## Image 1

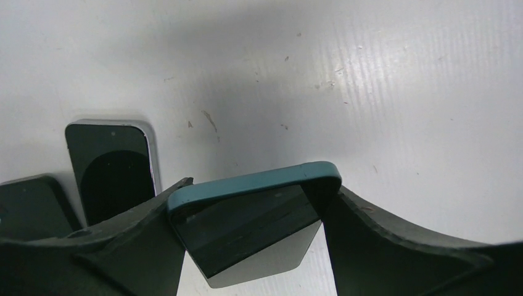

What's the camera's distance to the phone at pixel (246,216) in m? Roughly 0.115 m.
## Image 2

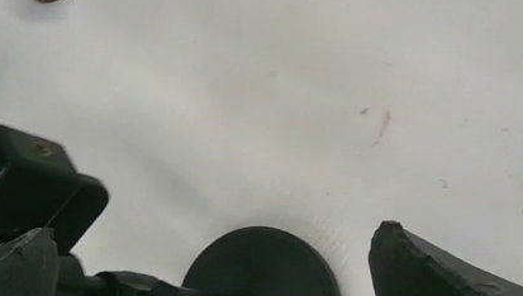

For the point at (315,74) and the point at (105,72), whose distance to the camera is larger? The point at (105,72).
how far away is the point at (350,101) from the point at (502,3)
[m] Roughly 0.113 m.
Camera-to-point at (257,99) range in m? Roughly 0.414 m.
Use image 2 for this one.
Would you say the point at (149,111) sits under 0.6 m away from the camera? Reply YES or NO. YES.
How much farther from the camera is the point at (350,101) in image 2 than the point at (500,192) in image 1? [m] 0.192 m.
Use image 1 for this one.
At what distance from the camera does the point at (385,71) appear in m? Roughly 0.179 m.
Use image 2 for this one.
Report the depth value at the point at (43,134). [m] Roughly 0.493 m.
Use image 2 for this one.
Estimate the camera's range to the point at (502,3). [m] Roughly 0.366 m.
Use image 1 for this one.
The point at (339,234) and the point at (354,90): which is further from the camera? The point at (354,90).
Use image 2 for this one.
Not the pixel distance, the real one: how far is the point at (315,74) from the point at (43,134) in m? Roughly 0.260 m.
